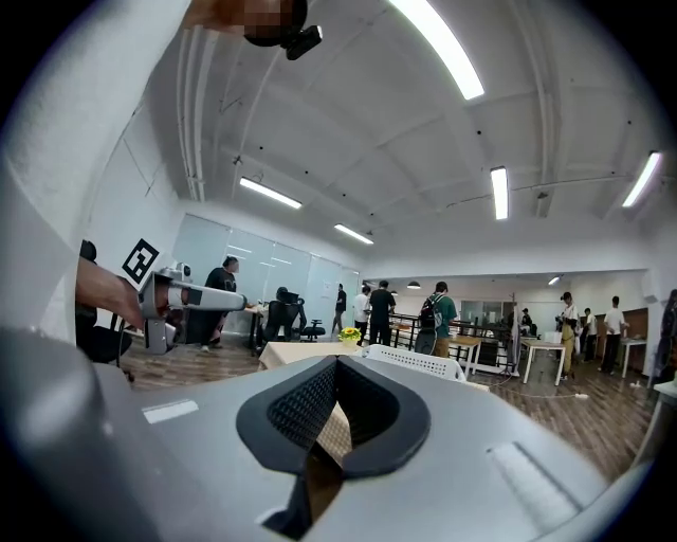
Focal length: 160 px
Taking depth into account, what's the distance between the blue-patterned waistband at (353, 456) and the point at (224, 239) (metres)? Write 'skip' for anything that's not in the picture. skip
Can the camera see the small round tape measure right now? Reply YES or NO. NO
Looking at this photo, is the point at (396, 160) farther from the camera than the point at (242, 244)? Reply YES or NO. NO
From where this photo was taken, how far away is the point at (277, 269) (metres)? 3.76 metres
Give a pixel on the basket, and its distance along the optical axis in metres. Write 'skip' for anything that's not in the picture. (418, 363), 0.56 metres
